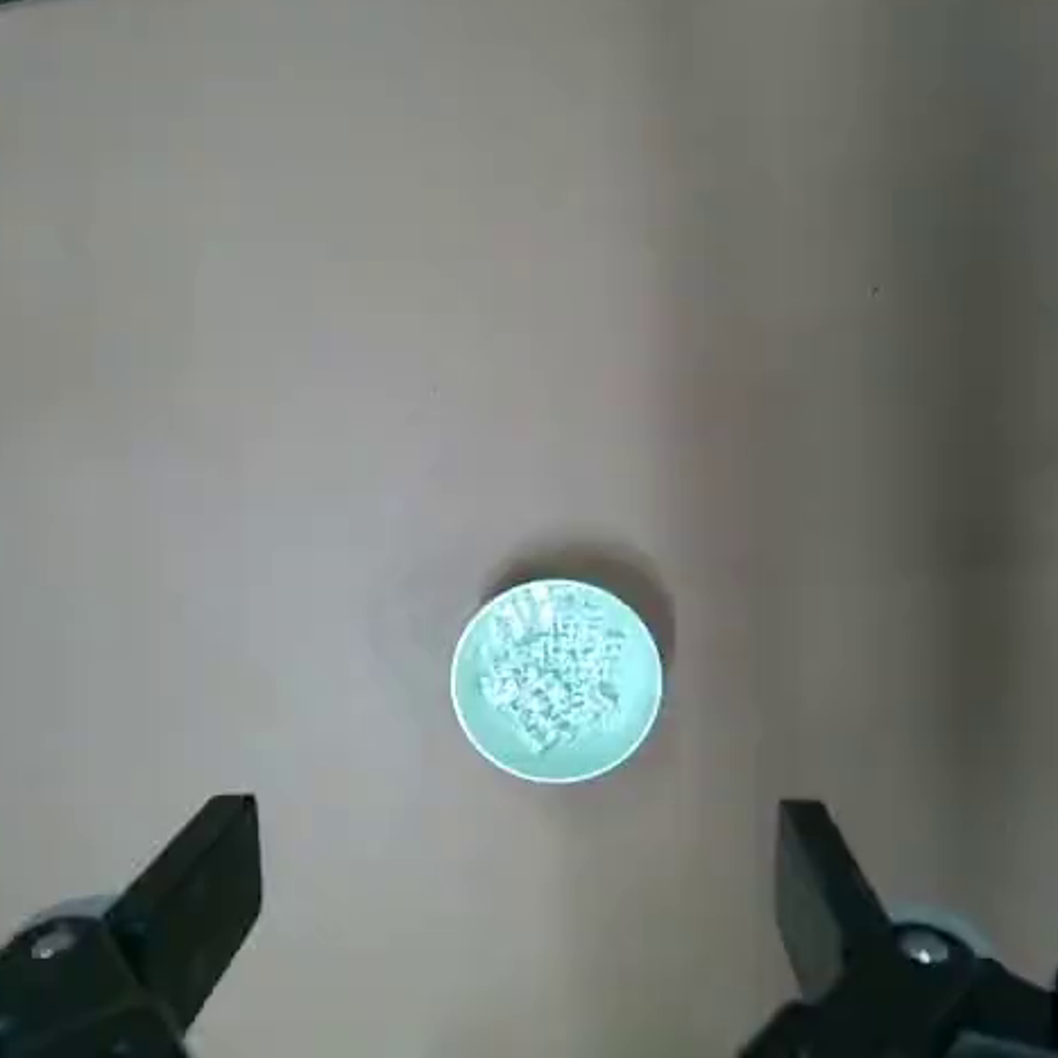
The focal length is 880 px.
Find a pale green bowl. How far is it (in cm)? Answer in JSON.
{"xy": [603, 746], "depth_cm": 59.0}
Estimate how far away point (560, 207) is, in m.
0.577
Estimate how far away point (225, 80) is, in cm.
56.4
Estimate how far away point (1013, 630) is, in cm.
61.8
